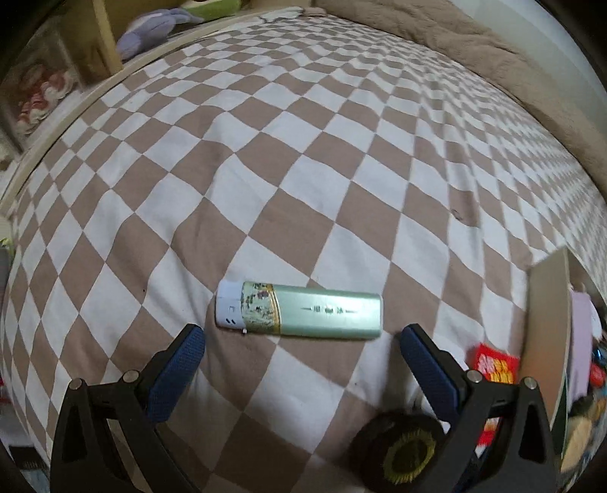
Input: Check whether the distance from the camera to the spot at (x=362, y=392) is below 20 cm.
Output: yes
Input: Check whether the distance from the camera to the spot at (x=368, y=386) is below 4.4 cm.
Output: no
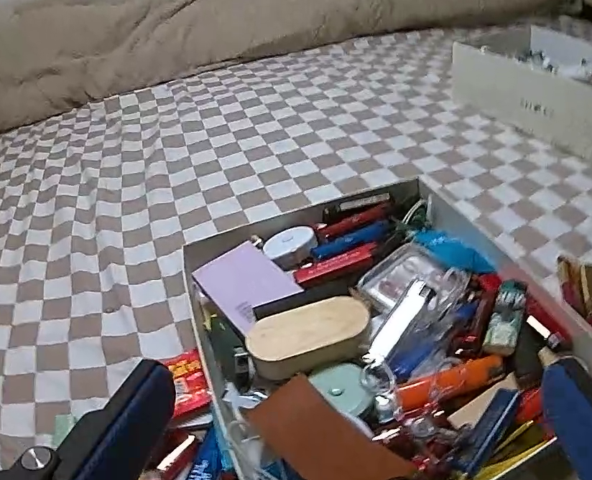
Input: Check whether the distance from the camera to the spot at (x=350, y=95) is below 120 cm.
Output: yes
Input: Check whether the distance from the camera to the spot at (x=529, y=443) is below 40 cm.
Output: yes
